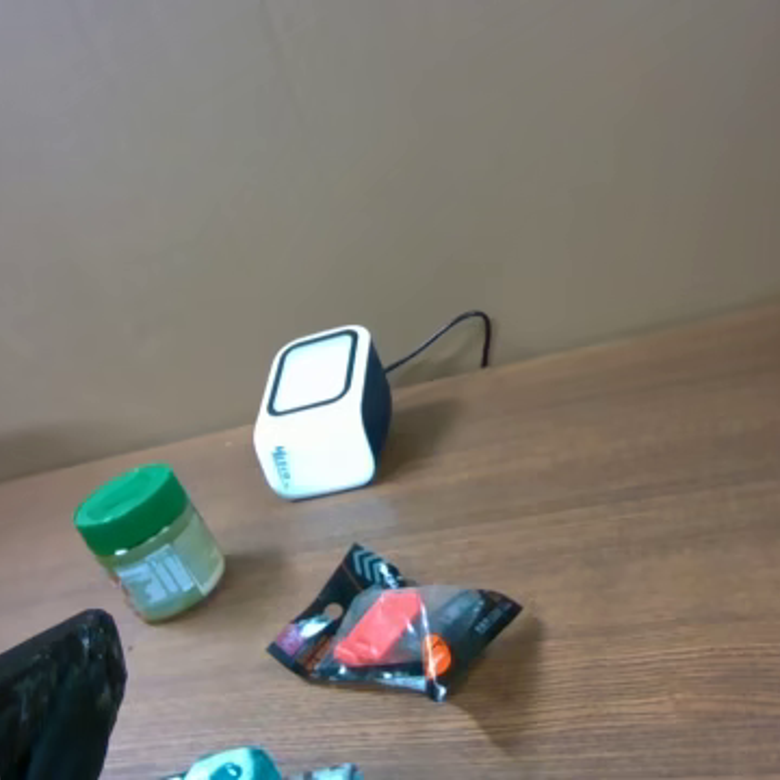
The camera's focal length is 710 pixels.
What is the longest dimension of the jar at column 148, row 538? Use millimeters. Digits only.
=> 98
